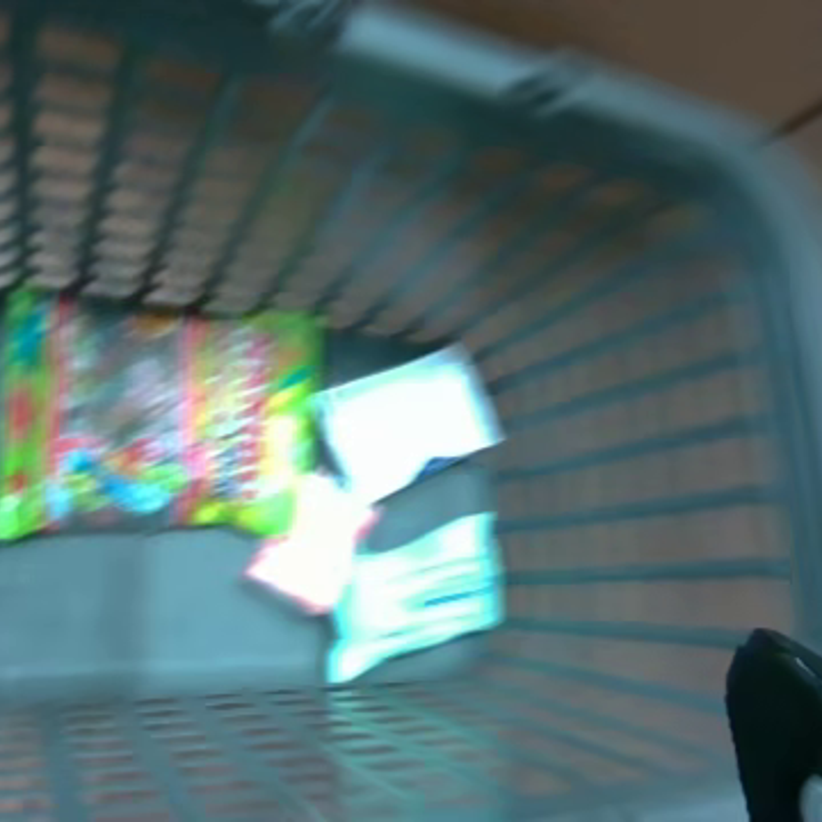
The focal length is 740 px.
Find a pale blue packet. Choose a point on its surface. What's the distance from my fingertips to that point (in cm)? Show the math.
Where the fingertips would meet: pixel (346, 674), depth ≈ 9.5 cm
Pale blue packet: pixel (425, 592), depth ≈ 46.1 cm
Ahead = object depth − fingertip depth = 46.1 − 9.5 = 36.6 cm
Right of the fingertips ≈ 4.6 cm
Down from the fingertips ≈ 7.8 cm
Total distance = √(ahead² + right² + down²) = √(36.6² + 4.6² + 7.8²) = 37.7 cm
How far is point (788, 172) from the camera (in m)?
0.36
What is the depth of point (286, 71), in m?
0.28
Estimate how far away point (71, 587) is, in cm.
40.8
